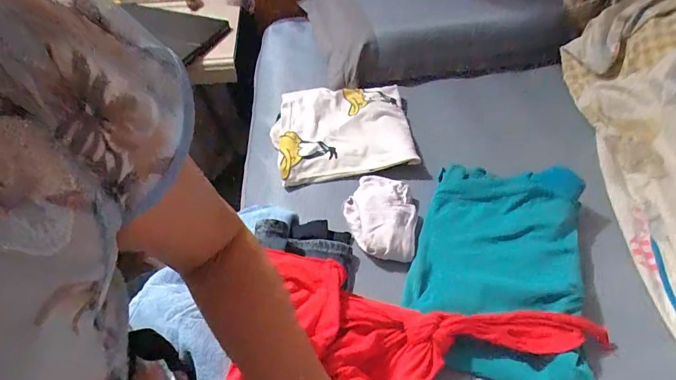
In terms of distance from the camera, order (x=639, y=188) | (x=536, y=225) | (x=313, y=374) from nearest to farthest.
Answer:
1. (x=313, y=374)
2. (x=536, y=225)
3. (x=639, y=188)

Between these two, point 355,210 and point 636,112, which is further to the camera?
point 636,112

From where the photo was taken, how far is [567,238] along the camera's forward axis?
0.550 metres

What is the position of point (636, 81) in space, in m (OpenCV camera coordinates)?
(0.523, -0.189, 0.711)

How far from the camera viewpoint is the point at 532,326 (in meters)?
0.469

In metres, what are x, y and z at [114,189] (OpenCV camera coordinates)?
(-0.114, 0.000, 0.207)

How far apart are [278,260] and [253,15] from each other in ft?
3.224

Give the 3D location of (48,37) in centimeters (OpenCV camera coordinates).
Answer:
(-12.0, -6.3, 16.9)

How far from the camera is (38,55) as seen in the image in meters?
0.167

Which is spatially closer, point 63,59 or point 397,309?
point 63,59

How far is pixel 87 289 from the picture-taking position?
0.201 m

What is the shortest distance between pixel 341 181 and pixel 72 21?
0.526 meters

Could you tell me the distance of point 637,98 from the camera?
0.699 metres

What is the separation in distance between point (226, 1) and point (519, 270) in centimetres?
101.4

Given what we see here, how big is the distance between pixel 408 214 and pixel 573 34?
1.906 ft

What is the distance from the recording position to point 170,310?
46.4 centimetres

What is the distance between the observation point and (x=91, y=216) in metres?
0.199

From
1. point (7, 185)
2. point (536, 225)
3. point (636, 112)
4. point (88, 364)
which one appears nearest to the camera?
point (7, 185)

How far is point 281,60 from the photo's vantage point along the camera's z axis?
1.017 meters

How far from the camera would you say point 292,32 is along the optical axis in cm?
105.2

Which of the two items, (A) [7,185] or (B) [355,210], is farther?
(B) [355,210]

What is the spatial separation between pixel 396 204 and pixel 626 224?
1.120 ft

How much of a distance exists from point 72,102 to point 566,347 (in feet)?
1.714
